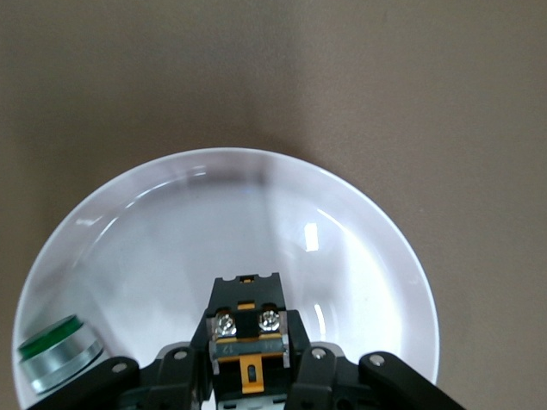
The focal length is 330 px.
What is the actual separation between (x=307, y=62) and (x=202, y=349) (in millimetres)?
128

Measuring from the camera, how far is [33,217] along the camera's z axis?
5.98 inches

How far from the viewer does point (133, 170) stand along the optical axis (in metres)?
0.131

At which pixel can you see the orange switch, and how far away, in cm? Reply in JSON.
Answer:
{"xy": [245, 338], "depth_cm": 11.5}

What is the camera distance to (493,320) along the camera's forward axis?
16.9 cm

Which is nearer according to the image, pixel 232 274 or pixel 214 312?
pixel 214 312

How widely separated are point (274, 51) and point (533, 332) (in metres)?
0.192

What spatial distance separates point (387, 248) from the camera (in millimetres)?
149

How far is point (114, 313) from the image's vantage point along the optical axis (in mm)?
150

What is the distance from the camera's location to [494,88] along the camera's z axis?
15.5 centimetres

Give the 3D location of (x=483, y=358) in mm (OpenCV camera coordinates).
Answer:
(109, 80, 171)

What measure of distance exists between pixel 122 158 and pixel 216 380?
0.331 ft

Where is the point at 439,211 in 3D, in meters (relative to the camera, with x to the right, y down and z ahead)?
(0.081, 0.003, 0.161)

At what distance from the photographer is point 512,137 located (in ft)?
0.520

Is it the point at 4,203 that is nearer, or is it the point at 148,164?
the point at 148,164

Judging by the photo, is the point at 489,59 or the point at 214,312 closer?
the point at 214,312

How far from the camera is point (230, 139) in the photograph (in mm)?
151

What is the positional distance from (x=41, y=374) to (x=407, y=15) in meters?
0.213
